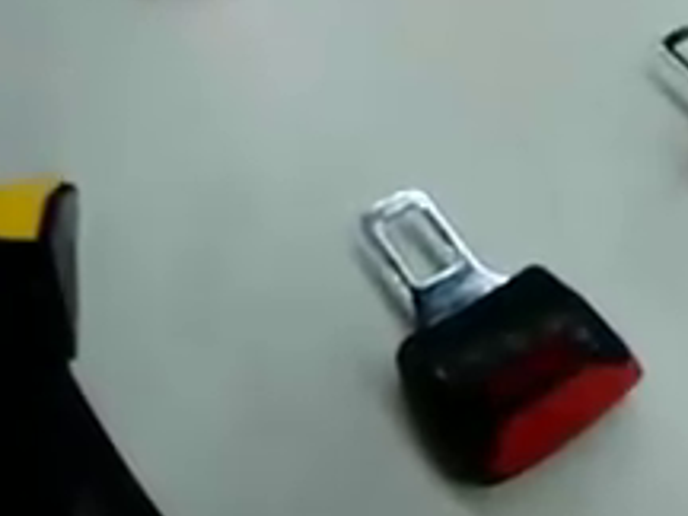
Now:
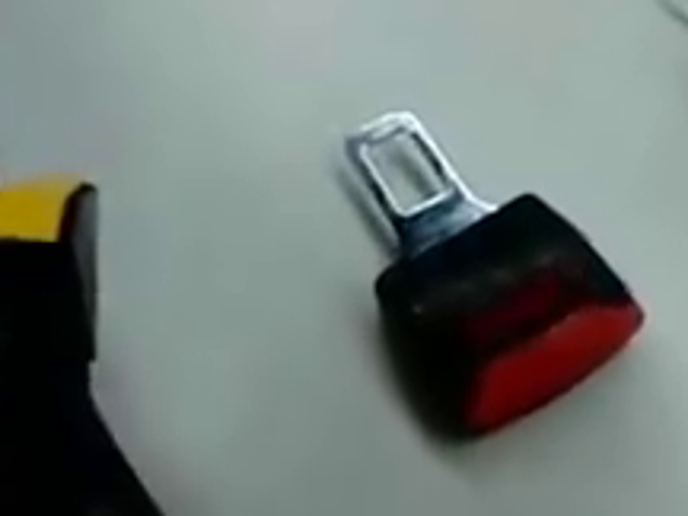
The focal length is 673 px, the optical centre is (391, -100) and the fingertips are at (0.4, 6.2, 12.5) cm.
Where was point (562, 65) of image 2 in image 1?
[557, 139]
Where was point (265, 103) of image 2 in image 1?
[278, 179]
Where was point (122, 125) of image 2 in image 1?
[137, 199]
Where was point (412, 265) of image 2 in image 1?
[430, 334]
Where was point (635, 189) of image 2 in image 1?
[627, 257]
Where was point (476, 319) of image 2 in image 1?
[494, 380]
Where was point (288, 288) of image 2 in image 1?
[306, 356]
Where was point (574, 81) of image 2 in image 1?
[569, 154]
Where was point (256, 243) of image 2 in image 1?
[277, 314]
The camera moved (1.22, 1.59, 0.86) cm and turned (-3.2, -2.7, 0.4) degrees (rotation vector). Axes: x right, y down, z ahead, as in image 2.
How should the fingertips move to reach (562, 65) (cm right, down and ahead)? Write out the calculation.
In image 1: (557, 139)
Lens distortion: too large to triangulate
Depth ≈ 20.2 cm
Right of the camera ≈ 5.3 cm
Down from the camera ≈ 5.2 cm
Offset = (right, down, depth) − fingertips = (5.3, 5.2, 20.2) − (0.4, 6.2, 12.5) = (4.9, -1.0, 7.7) cm
Is that point where the fingertips would close? no
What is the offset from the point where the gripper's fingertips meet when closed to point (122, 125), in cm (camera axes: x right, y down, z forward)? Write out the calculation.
In image 1: (137, 199)
Lens distortion: too large to triangulate
Depth ≈ 18.9 cm
Right of the camera ≈ -8.4 cm
Down from the camera ≈ 7.0 cm
Offset = (right, down, depth) − fingertips = (-8.4, 7.0, 18.9) − (0.4, 6.2, 12.5) = (-8.8, 0.8, 6.4) cm
Is that point where the fingertips would close? no
